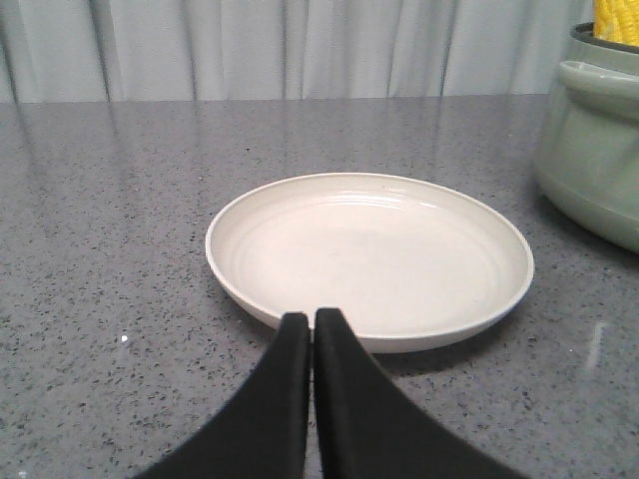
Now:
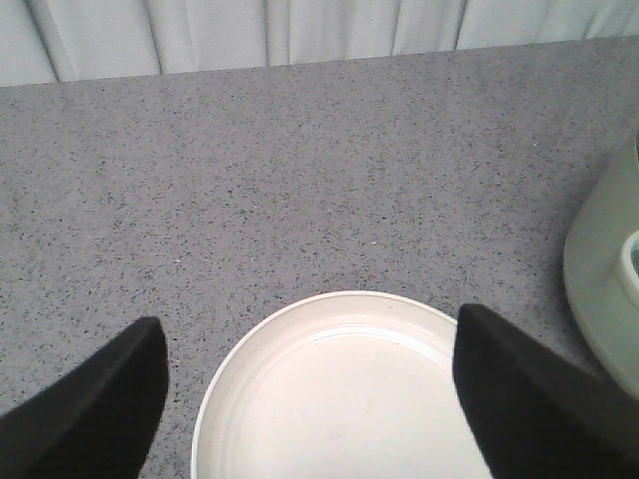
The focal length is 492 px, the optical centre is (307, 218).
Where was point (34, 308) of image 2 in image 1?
[71, 199]
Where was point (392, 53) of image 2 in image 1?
[388, 95]
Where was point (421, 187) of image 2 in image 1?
[413, 154]
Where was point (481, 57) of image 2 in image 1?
[463, 101]
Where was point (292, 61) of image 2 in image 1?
[303, 97]
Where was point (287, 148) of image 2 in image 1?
[297, 135]
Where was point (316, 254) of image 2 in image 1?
hidden
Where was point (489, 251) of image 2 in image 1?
[473, 184]
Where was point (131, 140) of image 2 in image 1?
[165, 128]
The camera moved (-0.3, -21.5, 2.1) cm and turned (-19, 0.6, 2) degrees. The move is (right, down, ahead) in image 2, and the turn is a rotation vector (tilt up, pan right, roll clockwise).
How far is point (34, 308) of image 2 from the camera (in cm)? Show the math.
In image 1: (71, 199)
Lens distortion: small
Without the rotation = (71, 199) rotated by (19, -0.6, -2) degrees = (44, 36)
Shift in y = 36 - 308 = -272 px
Pixels from centre = 36 - 218 = -182 px
Depth = (focal length * move down - pixels from centre * move ahead) / shift = (492 * (-21.5) - (-182) * 2.1) / (-272) = (-10578 - (-382.2)) / (-272) = -10195.8 / (-272) = 37.5 cm
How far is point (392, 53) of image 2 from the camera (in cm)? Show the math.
In image 1: (388, 95)
Lens distortion: small
Without the rotation = (388, 95) rotated by (19, -0.6, -2) degrees = (387, -105)
Shift in y = -105 - 53 = -158 px
Pixels from centre = -105 - 218 = -323 px
Depth = (focal length * move down - pixels from centre * move ahead) / shift = (492 * (-21.5) - (-323) * 2.1) / (-158) = (-10578 - (-678.3)) / (-158) = -9899.7 / (-158) = 62.7 cm
